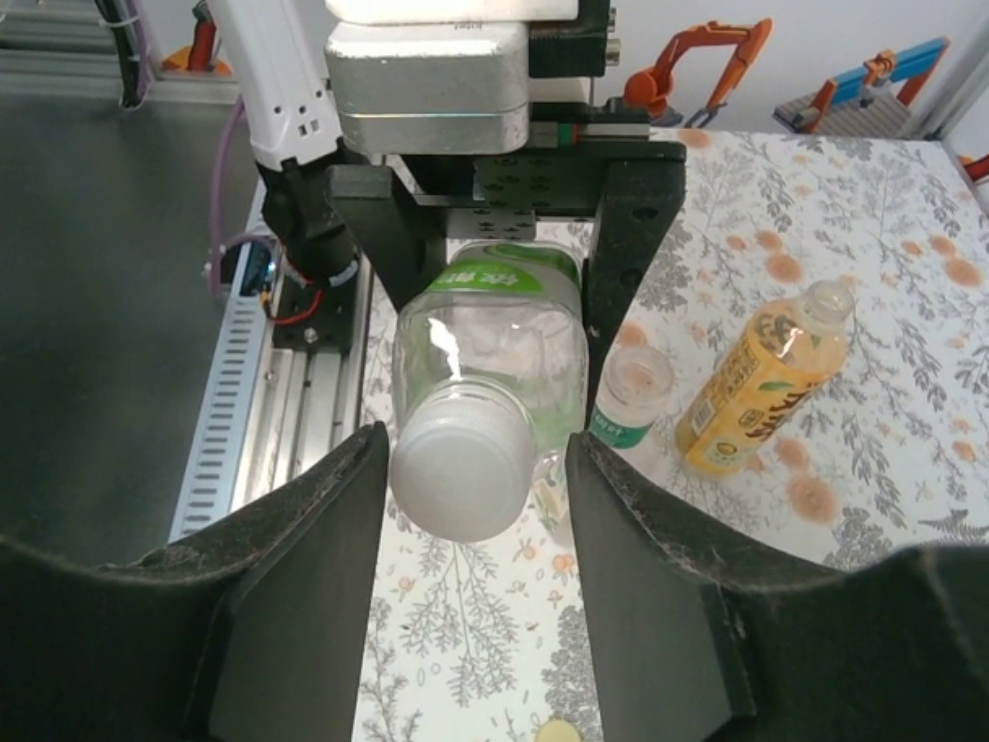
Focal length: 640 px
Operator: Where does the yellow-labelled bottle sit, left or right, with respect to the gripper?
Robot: Right.
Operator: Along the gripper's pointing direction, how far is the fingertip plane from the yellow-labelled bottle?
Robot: 17.9 centimeters.
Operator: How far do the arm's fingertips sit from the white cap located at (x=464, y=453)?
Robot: 0.8 centimeters.
